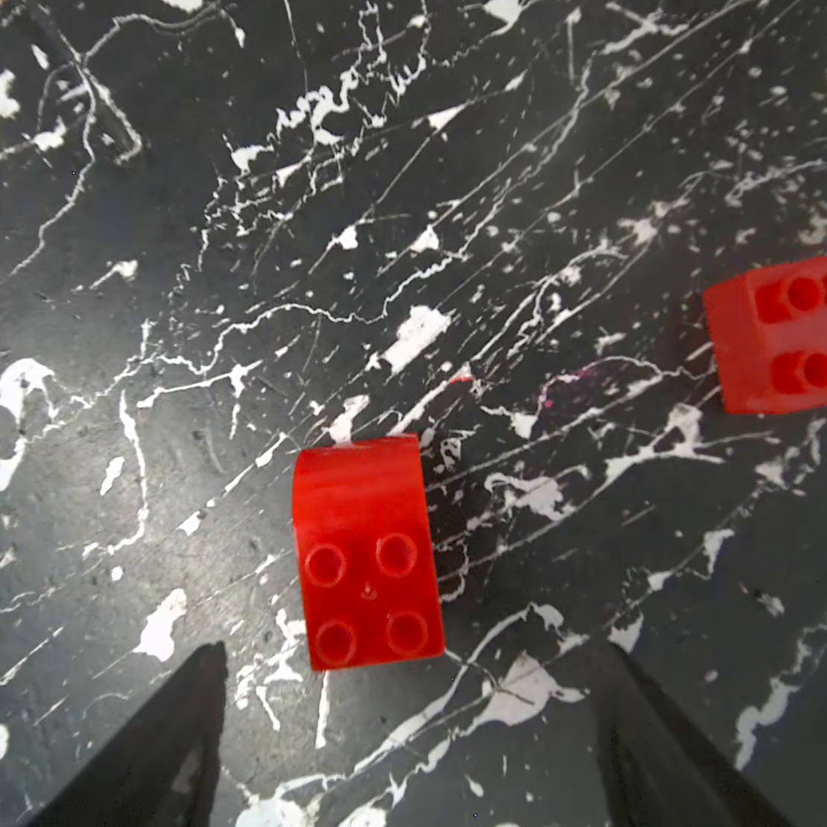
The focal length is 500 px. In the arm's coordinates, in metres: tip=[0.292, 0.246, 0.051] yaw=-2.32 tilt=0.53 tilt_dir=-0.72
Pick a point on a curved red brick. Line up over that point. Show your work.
Curved red brick: at (368, 559)
Where the gripper would land: (413, 672)
Error right in the picture ≈ -0.008 m
Error up in the picture ≈ 0.019 m
Picture right, in the arm's axes = (cos(yaw), sin(yaw)) = (cos(-2.32), sin(-2.32)) = (-0.681, -0.732)
Picture up, in the arm's axes = (-sin(yaw), cos(yaw)) = (0.732, -0.681)
Move = error right × picture right + error up × picture up = -0.008 × (-0.681, -0.732) + 0.019 × (0.732, -0.681) = (0.019, -0.007) m
Target = tip + move = (0.292, 0.246) + (0.019, -0.007) = (0.311, 0.239) m
Distance to move = √(0.019² + (-0.007)²) = 0.02025 m
Lined up already (within 0.02 m)? 0.02025 ≥ 0.02, so no
